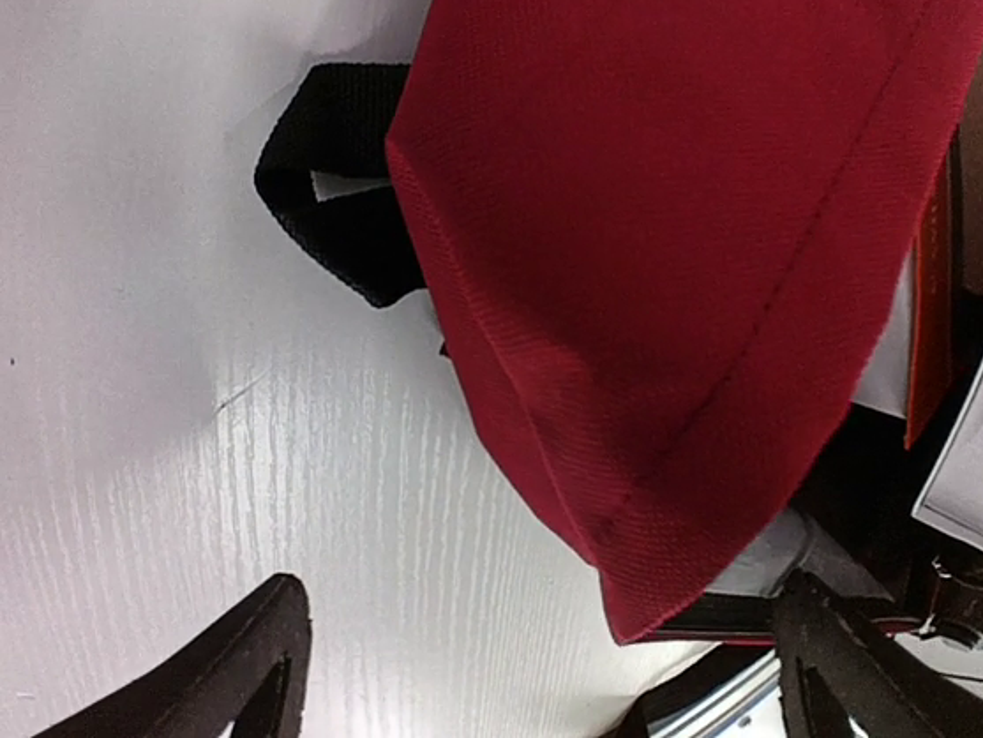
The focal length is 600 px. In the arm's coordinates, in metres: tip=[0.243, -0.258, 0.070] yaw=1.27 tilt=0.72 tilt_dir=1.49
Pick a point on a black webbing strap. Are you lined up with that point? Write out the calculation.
Black webbing strap: pixel (336, 172)
Where the gripper would land if it went straight down: (373, 449)
Error right in the image: about -0.004 m
Error up in the image: about 0.068 m
Image right, in the arm's axes = (cos(yaw), sin(yaw)) = (cos(1.27), sin(1.27)) = (0.296, 0.955)
Image up, in the arm's axes = (-sin(yaw), cos(yaw)) = (-0.955, 0.296)
Move = error right * image right + error up * image up = -0.004 * (0.296, 0.955) + 0.068 * (-0.955, 0.296) = (-0.066, 0.016) m
Goal = tip + move = (0.243, -0.258) + (-0.066, 0.016) = (0.177, -0.242) m
Length of the move = sqrt((-0.066)^2 + 0.016^2) = 0.068 m
Lined up (within 0.02 m)? 0.068 >= 0.02, so no
